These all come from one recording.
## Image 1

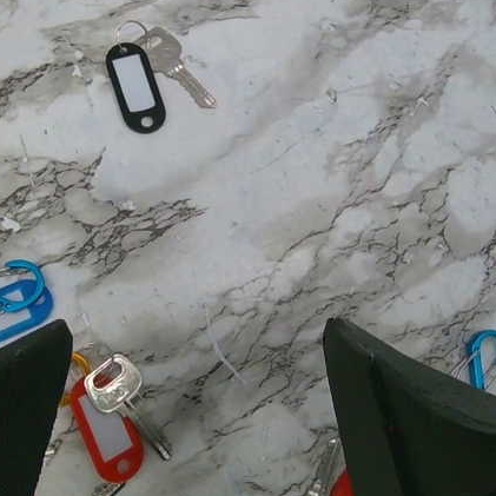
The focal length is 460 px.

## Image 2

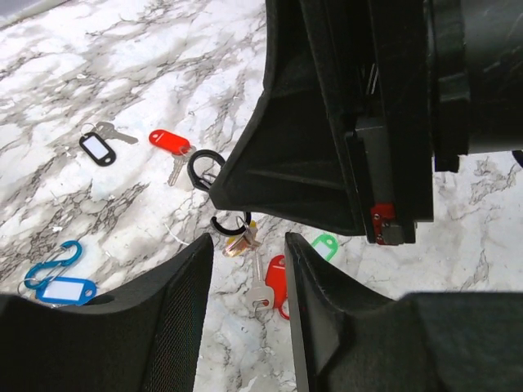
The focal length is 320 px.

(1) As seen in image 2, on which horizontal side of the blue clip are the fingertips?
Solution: right
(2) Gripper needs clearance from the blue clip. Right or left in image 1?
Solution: left
